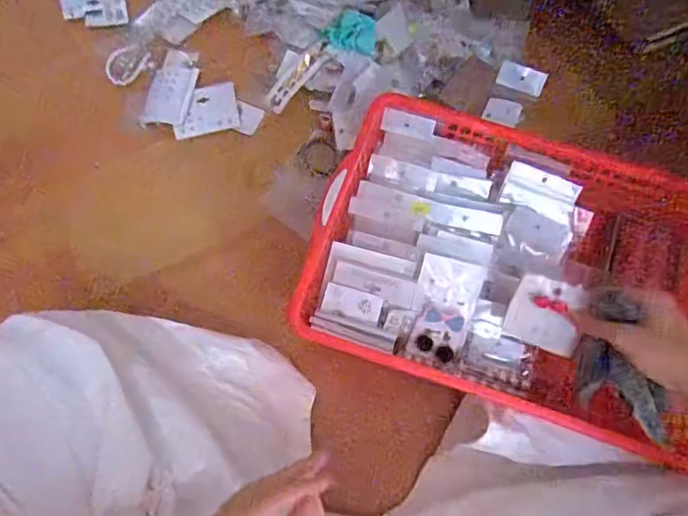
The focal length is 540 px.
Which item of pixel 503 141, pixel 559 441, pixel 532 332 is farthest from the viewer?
pixel 503 141

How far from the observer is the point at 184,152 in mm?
684

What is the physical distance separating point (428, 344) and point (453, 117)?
25.8 centimetres

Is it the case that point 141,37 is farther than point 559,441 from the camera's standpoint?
Yes

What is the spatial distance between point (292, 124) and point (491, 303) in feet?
1.09

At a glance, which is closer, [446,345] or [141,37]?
[446,345]

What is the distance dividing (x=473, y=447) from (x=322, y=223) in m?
0.26

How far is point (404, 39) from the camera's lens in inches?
26.92

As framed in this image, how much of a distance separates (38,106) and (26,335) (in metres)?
0.36

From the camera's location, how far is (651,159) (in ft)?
1.99

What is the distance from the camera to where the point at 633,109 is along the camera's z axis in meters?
0.62

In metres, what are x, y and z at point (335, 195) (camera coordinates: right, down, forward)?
(-0.008, -0.064, 0.564)

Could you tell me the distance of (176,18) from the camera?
741mm

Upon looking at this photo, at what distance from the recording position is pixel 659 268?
591 mm

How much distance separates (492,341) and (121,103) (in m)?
0.54

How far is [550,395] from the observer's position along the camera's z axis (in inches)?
21.62

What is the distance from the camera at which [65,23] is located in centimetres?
72.2

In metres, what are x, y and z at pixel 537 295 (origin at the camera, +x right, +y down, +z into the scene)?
(0.182, 0.035, 0.511)

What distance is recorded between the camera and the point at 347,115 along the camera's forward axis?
681 millimetres

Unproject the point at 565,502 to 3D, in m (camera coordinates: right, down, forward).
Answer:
(0.184, 0.203, 0.452)

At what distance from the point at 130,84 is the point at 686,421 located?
70.7 cm

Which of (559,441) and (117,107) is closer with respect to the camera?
(559,441)

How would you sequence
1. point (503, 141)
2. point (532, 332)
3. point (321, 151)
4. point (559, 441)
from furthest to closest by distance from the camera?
point (321, 151), point (503, 141), point (532, 332), point (559, 441)
